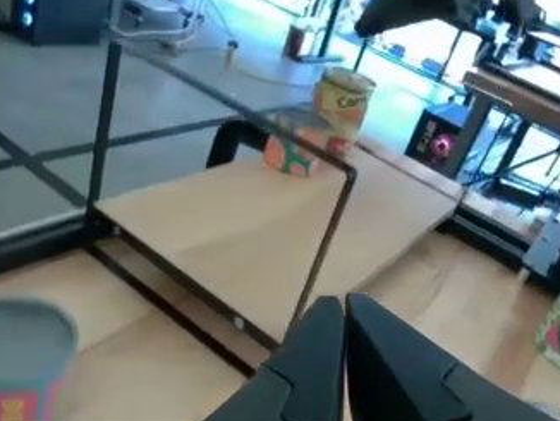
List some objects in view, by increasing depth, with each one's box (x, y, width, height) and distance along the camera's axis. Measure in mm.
1. wooden board: [100, 149, 357, 191], 486 mm
2. tin can: [263, 108, 79, 69], 617 mm
3. tin can: [314, 67, 62, 79], 639 mm
4. black computer tower: [405, 103, 62, 67], 2555 mm

